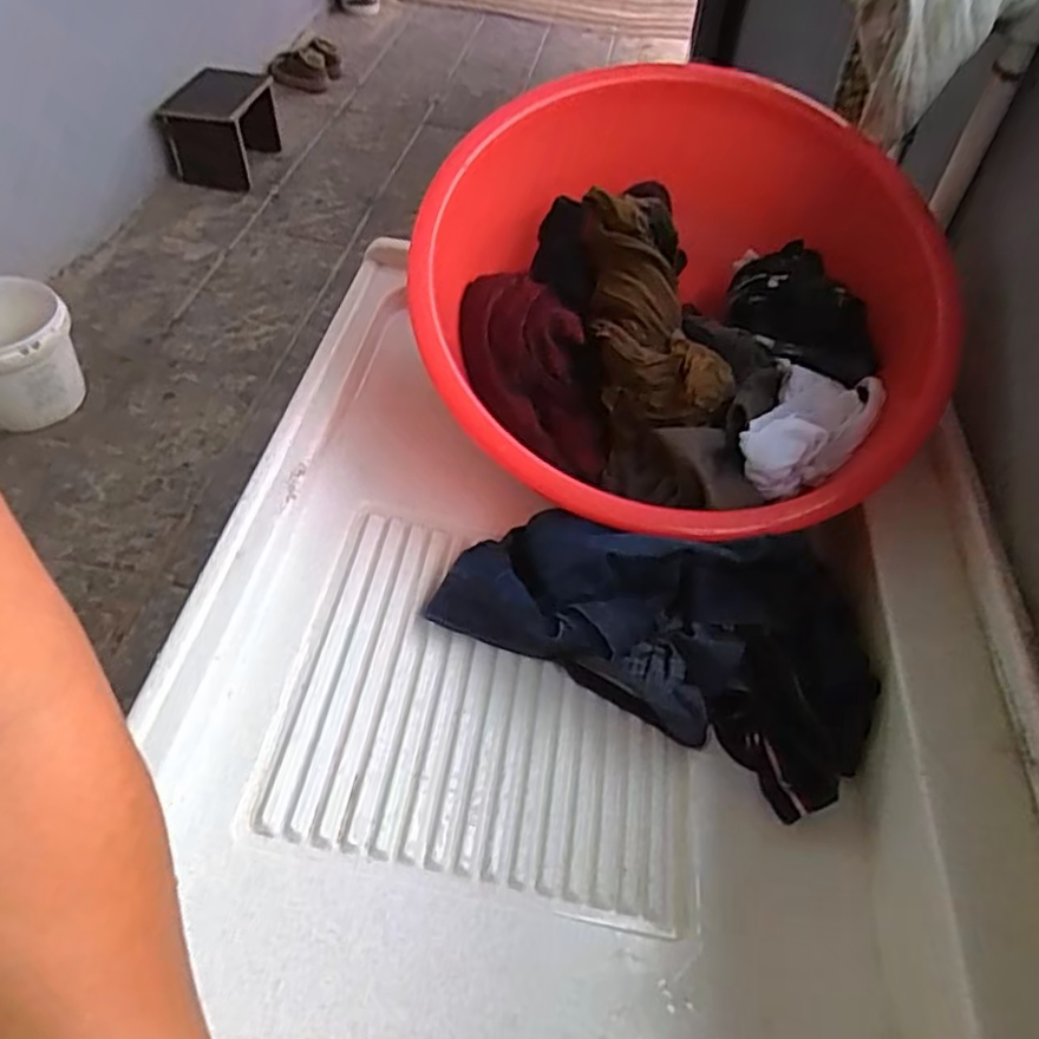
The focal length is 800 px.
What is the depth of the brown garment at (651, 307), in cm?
63.8
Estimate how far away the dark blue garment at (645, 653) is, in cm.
56.1
